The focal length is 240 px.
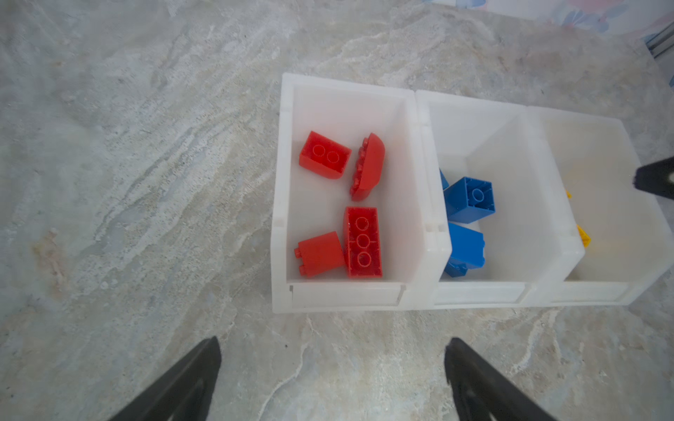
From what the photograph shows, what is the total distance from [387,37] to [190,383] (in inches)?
16.52

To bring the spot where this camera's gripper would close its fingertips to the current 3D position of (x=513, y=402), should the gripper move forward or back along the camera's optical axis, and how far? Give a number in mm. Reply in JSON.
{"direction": "back", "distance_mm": 33}

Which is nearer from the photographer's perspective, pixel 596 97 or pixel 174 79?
pixel 174 79

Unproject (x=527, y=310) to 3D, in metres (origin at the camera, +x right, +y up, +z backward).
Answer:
(0.207, -0.098, -0.252)

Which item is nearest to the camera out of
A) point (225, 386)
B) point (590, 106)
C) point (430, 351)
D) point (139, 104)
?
point (225, 386)

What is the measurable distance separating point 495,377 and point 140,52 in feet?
1.31

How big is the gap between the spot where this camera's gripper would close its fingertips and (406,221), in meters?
0.13

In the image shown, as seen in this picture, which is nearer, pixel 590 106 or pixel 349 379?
pixel 349 379

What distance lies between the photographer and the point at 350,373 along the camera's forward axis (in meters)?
0.21

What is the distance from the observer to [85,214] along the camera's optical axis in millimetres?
211

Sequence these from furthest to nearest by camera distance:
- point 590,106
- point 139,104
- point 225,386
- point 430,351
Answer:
point 590,106, point 139,104, point 430,351, point 225,386

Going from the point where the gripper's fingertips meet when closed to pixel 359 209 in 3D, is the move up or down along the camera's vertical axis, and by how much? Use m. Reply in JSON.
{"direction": "up", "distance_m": 0.053}

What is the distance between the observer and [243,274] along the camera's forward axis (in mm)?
218

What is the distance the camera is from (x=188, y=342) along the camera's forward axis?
0.20 m

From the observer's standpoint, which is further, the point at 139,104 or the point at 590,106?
the point at 590,106

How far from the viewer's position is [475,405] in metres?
0.08

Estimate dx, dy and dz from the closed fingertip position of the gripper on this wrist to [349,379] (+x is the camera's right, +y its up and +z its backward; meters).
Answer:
(0.015, -0.085, -0.110)

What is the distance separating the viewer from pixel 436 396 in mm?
212

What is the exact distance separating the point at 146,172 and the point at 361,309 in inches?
9.28

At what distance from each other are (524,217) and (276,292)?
9.65 inches

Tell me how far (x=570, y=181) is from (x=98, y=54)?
0.58m

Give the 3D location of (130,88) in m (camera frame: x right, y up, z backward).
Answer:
(-0.219, 0.126, -0.255)

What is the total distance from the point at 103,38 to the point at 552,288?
531 millimetres

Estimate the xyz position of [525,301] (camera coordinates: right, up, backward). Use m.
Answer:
(0.178, -0.077, -0.218)

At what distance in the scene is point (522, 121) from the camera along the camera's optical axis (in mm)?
234

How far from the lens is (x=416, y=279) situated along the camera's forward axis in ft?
0.60

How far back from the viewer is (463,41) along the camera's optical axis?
37.3cm
